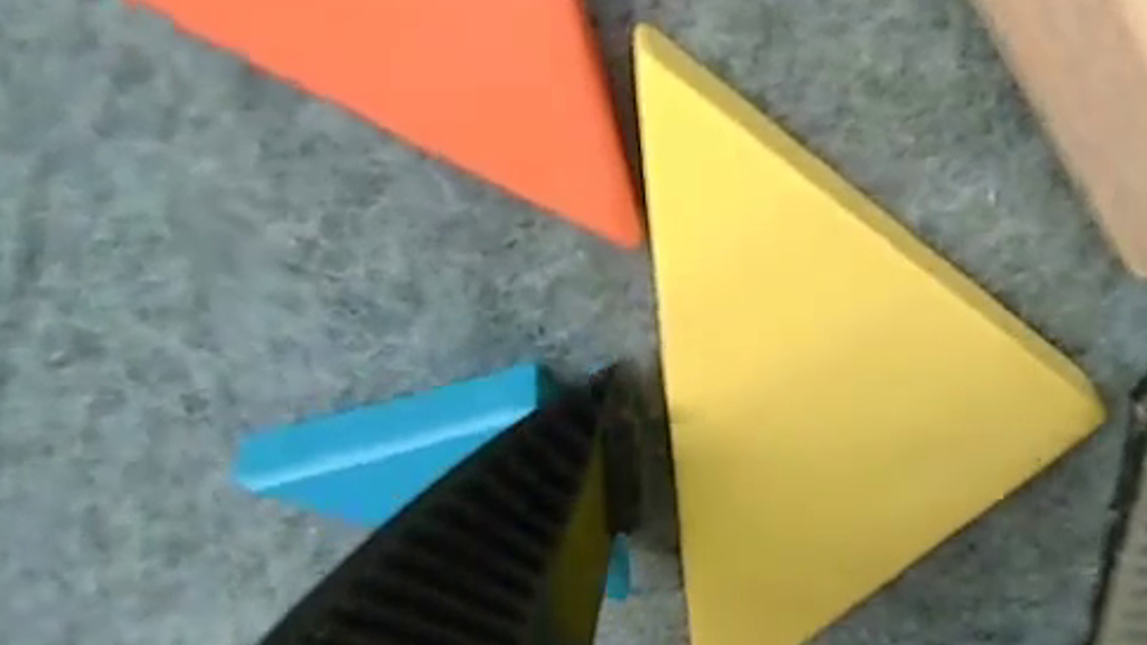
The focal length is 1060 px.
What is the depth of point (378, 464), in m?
0.112
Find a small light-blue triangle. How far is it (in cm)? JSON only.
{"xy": [354, 464], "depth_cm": 11.2}
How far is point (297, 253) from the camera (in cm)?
10.8
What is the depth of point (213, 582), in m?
0.132
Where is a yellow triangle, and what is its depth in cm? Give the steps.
Position in the image: (860, 401)
Opposite edges: (665, 369), (1033, 332)
Size in pixels = √((1033 - 665)² + (369 - 332)²) = 370 px
True size ≈ 4.0 cm
Depth = focal length × true size / size in pixels = 1060 × 4.0 / 370 = 11.5 cm
